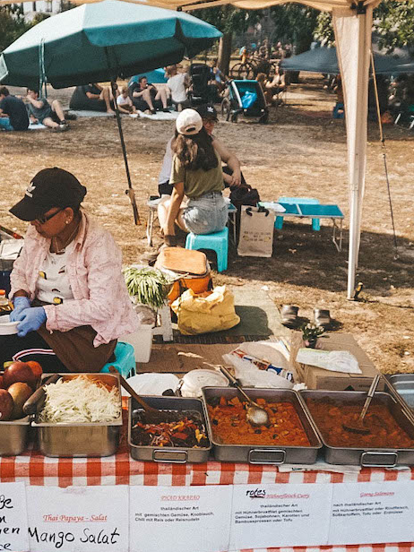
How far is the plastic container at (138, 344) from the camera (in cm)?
567.2
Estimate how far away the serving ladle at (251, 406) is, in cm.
367.0
